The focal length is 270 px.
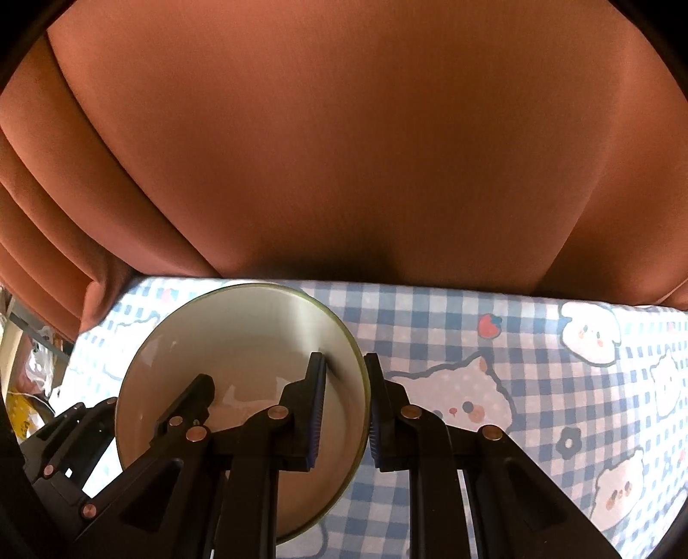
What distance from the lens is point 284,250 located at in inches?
8.13

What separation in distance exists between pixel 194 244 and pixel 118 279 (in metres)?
0.150

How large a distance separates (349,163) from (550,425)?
0.234m

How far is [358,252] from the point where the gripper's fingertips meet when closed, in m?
0.097

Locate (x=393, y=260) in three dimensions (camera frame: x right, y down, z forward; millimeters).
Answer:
(39, -27, 198)

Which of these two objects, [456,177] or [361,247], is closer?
[456,177]

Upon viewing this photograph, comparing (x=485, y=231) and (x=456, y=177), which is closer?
(x=456, y=177)

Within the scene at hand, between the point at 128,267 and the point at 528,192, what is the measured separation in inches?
15.97

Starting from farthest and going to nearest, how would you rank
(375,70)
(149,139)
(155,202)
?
(155,202) > (149,139) > (375,70)

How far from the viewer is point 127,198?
0.488ft

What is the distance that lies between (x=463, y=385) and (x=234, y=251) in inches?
8.47

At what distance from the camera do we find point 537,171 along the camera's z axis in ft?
0.340

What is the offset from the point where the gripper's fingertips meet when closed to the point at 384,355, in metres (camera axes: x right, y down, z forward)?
(0.031, 0.009, 0.067)

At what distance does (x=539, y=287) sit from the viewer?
0.616 ft

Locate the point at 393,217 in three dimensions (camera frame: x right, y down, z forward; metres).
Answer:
(0.032, -0.049, 0.160)

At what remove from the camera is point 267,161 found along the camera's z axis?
133mm

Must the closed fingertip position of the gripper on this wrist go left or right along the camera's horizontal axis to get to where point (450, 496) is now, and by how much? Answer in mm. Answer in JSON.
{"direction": "right", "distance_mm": 24}

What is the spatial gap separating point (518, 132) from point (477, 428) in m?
0.186

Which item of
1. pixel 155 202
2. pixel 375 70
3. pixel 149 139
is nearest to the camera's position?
pixel 375 70

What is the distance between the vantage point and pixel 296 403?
8.3cm

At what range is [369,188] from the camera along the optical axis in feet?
0.469

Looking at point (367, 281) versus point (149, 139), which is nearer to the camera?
point (149, 139)

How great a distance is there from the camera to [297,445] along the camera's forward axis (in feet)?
0.215

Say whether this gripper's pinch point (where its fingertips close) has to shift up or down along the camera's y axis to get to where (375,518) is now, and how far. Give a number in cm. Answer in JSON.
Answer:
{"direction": "down", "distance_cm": 11.1}

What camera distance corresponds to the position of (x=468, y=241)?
0.541 feet

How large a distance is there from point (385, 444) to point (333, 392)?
2.33 inches

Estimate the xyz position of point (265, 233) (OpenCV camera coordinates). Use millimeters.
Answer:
(-58, -47, 190)
